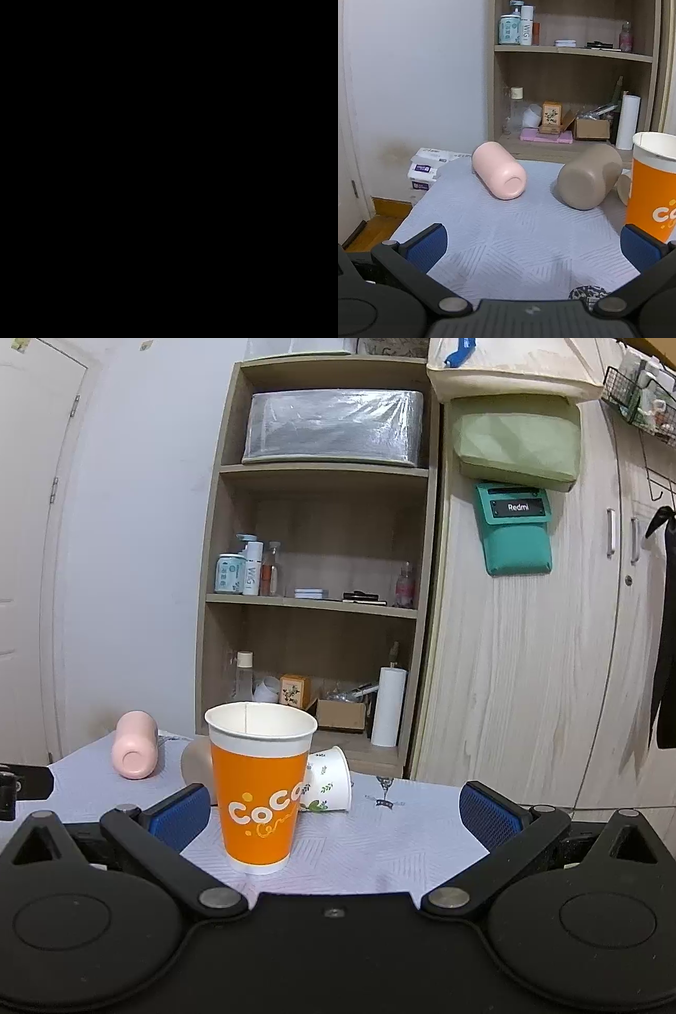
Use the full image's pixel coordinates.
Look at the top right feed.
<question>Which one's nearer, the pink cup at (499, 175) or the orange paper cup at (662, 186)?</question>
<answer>The closer one is the orange paper cup.</answer>
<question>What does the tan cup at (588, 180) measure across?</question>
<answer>I'd say 0.073 m.</answer>
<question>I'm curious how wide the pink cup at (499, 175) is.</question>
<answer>I'd say 0.062 m.</answer>
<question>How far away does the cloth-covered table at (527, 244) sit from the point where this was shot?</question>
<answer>The camera is 0.321 m from the cloth-covered table at (527, 244).</answer>
